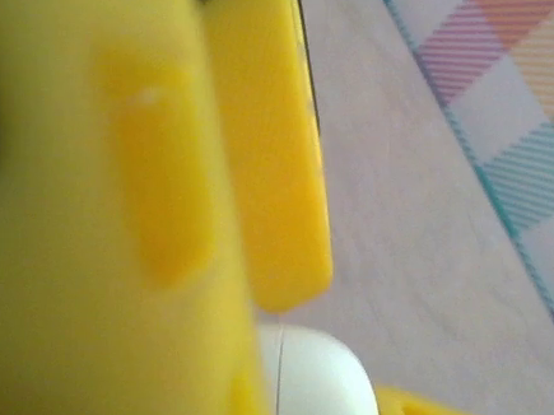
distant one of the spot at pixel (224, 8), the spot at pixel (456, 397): The spot at pixel (456, 397).
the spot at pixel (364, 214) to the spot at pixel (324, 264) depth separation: 14.6 inches.
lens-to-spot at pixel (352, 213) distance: 18.1 inches.
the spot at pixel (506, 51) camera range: 22.1 inches.
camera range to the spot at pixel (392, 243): 18.2 inches.
